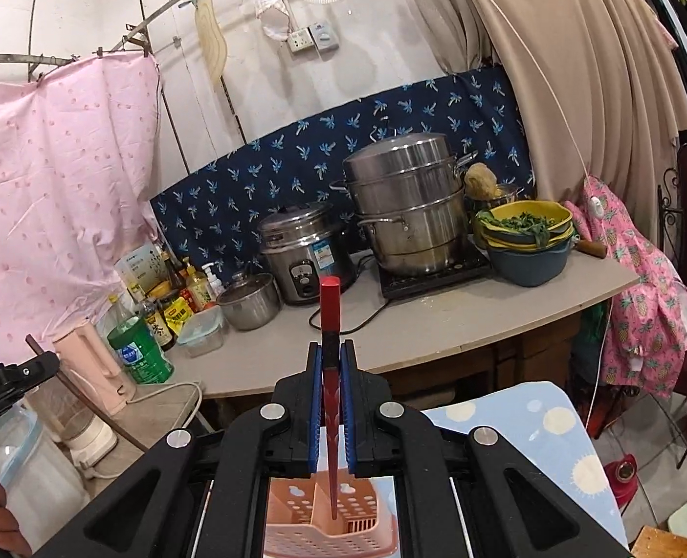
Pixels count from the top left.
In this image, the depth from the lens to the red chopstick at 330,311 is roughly 3.9 inches.
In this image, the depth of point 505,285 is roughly 25.3 inches.
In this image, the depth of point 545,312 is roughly 19.9 inches.
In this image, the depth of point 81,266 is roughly 27.1 inches.
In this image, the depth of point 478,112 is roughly 32.1 inches.
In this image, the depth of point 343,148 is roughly 36.9 inches.
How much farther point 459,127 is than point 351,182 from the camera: 6.4 inches.
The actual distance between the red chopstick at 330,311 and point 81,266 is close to 39.7 inches.
